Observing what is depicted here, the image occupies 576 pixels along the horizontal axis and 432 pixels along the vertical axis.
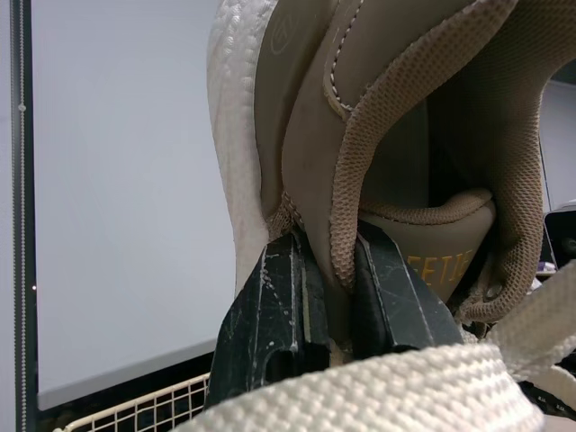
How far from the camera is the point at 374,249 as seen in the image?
2.81 inches

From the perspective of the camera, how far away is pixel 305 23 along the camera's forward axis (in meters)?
0.078

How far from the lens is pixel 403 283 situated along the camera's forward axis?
0.064 metres

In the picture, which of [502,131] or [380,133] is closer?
[380,133]

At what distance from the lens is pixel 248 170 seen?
11.1cm

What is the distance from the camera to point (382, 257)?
0.069 metres

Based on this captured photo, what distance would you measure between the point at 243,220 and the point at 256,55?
0.051 metres

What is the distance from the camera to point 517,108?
0.101 m

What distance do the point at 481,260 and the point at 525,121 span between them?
0.140 ft

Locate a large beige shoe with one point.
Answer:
(396, 135)

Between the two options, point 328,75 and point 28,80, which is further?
point 28,80

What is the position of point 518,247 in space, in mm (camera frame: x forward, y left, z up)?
(101, -65, -10)

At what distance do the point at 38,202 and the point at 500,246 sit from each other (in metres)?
0.711

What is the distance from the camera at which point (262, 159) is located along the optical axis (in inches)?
4.01

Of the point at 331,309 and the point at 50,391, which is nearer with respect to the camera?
the point at 331,309

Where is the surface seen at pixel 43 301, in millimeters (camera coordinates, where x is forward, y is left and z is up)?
(591, 418, -151)

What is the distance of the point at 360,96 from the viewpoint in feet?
0.205

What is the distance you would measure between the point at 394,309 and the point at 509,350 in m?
0.026
